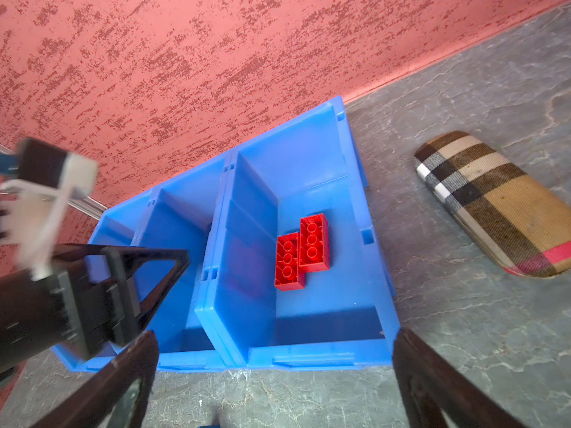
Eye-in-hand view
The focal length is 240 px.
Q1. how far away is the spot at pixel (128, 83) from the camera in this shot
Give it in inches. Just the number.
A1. 17.3

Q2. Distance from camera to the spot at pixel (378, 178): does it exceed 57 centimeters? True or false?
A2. false

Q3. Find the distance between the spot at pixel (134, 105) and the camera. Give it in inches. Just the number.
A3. 18.7

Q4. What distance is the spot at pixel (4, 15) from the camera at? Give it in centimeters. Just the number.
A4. 35.0

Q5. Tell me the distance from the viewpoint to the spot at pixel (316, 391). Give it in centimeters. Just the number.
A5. 24.2

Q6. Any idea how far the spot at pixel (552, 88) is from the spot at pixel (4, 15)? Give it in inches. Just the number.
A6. 30.3

